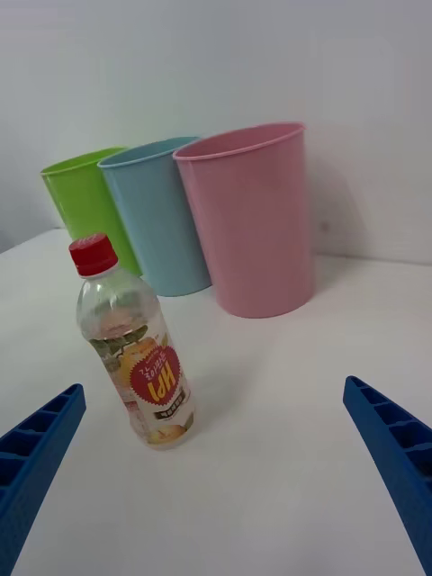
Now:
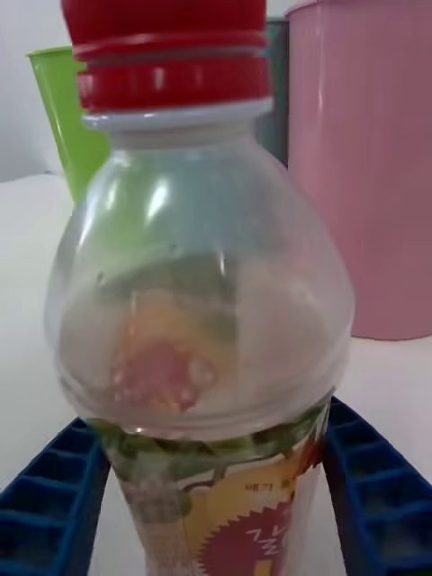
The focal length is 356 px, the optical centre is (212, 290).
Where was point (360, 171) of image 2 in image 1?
[223, 231]
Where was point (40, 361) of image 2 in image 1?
[73, 357]
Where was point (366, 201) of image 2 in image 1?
[231, 245]
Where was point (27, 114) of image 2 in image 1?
[37, 185]
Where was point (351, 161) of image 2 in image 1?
[217, 226]
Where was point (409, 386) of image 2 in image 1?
[271, 340]
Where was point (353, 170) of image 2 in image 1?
[220, 230]
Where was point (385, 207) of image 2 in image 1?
[240, 247]
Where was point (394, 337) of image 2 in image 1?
[271, 315]
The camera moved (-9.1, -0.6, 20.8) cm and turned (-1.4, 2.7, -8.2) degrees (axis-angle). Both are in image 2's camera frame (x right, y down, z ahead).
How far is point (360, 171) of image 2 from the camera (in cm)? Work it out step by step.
Match in image 1: (223, 231)
Lens distortion: small
Without the rotation = (223, 231) rotated by (1.4, -2.7, 8.2) degrees = (215, 223)
Shift in x = 215 - 360 = -145 px
Pixels from centre = 215 - 212 = 3 px
Depth = (focal length * move right - pixels from centre * move ahead) / shift = (356 * (-9.1) - 3 * 20.8) / (-145) = (-3239.6 - 62.4) / (-145) = -3302 / (-145) = 22.8 cm
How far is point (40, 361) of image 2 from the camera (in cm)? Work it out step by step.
Match in image 1: (73, 357)
Lens distortion: small
Without the rotation = (73, 357) rotated by (1.4, -2.7, 8.2) degrees = (46, 327)
Shift in y = 327 - 361 = -34 px
Pixels from centre = 327 - 290 = 37 px
Depth = (focal length * move down - pixels from centre * move ahead) / shift = (356 * (-0.6) - 37 * 20.8) / (-34) = (-213.6 - 769.6) / (-34) = -983.2 / (-34) = 28.9 cm
